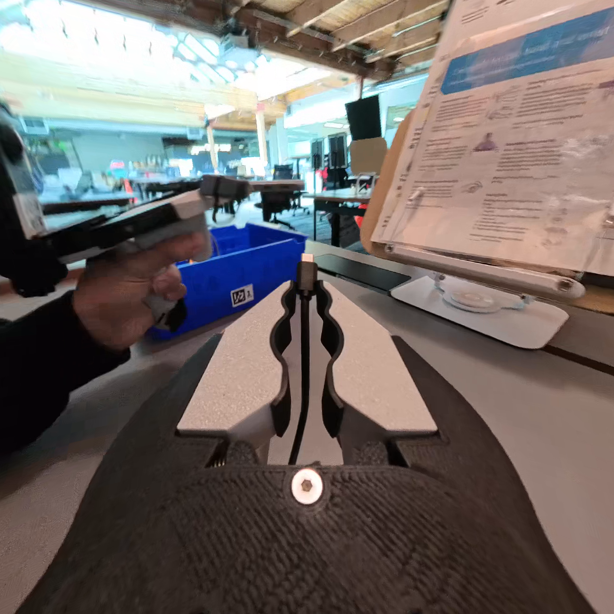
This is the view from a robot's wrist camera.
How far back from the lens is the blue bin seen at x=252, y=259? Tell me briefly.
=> Close to 40.8 cm.
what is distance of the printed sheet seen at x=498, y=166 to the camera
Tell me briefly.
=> Roughly 31.1 cm from the viewpoint.
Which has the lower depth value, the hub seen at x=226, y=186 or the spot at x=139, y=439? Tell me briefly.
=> The spot at x=139, y=439, I think.
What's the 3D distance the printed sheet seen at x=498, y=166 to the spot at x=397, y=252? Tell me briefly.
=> Around 14.9 cm.
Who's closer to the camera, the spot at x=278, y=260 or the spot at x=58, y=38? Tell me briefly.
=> I'd say the spot at x=278, y=260.
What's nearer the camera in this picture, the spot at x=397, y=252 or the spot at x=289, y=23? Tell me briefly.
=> The spot at x=397, y=252, it seems.
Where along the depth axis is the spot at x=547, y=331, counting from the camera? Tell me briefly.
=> About 35.5 cm.
